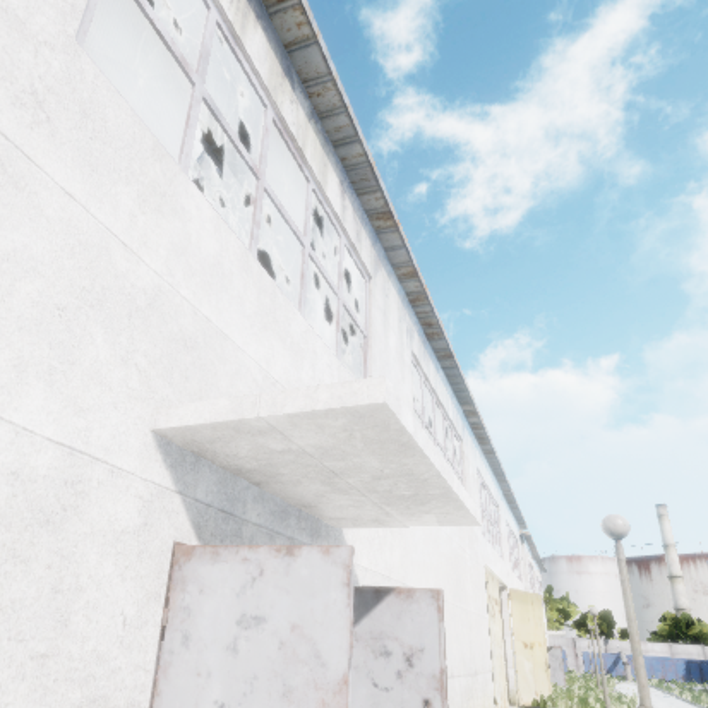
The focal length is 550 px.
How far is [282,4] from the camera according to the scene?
241 inches

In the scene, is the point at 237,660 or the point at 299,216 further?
the point at 299,216

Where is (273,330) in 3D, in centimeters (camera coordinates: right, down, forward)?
(-78, -21, 512)

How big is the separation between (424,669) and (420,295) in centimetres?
742

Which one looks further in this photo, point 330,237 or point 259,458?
point 330,237

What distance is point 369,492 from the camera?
4.43 meters

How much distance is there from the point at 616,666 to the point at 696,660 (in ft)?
22.4

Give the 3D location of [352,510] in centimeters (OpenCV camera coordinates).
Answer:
(-3, 146, 502)

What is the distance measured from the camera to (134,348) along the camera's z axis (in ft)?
10.6

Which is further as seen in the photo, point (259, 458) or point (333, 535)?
point (333, 535)

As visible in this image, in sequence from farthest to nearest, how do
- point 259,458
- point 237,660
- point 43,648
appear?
1. point 259,458
2. point 237,660
3. point 43,648

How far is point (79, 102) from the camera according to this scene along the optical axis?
3.13m

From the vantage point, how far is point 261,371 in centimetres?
476

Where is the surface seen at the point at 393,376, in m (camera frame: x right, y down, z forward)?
(0.60, 0.39, 9.17)

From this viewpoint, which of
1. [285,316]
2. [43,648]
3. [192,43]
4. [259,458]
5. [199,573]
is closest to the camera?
[43,648]

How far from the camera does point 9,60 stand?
2693 millimetres

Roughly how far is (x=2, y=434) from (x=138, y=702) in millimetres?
1677

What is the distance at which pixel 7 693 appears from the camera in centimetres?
208

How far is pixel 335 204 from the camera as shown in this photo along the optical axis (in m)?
7.51

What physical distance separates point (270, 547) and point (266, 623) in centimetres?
40

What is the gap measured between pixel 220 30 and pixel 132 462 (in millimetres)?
4240

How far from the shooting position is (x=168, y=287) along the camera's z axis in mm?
3664

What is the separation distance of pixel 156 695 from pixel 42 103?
332 centimetres
